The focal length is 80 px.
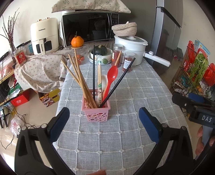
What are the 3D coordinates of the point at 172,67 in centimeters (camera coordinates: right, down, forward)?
(144.5, -35.9, 125.3)

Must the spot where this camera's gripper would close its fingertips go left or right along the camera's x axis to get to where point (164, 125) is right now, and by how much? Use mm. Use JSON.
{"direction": "right", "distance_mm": 64}

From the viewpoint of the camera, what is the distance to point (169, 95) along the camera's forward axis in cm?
35.4

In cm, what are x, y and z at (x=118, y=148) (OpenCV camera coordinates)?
(4.8, 20.4, 20.3)

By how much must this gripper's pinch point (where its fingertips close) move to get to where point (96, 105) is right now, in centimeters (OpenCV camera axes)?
(-2.2, 3.3, 13.2)

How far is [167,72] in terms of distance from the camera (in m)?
1.063

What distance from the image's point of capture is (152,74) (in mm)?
484

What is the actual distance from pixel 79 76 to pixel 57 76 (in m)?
0.496

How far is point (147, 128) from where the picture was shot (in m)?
0.076

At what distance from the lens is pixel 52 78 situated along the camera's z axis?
0.580m

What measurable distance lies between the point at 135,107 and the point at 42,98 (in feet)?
2.245

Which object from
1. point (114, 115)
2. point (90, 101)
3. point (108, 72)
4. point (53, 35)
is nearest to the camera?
point (108, 72)

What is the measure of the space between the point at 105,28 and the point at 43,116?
92.3 centimetres

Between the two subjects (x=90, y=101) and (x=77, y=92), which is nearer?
(x=90, y=101)

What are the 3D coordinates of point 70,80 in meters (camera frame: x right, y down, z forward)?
(-0.182, -0.020, 0.423)

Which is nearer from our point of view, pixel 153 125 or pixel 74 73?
pixel 153 125

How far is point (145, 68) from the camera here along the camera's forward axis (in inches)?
20.76

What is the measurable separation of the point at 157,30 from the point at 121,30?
32.0 cm

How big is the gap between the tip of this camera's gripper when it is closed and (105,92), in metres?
0.102

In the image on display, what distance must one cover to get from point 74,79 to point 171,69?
5.395 feet

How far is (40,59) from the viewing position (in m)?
0.457

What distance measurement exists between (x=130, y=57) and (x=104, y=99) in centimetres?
30.2

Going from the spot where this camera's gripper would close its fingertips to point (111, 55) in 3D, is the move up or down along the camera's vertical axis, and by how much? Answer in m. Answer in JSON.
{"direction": "up", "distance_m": 0.222}

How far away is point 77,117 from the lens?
0.284 metres

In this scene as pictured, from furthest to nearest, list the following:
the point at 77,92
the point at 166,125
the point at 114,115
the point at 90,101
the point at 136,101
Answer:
the point at 77,92
the point at 136,101
the point at 114,115
the point at 90,101
the point at 166,125

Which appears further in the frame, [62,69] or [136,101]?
[62,69]

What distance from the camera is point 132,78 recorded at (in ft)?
1.479
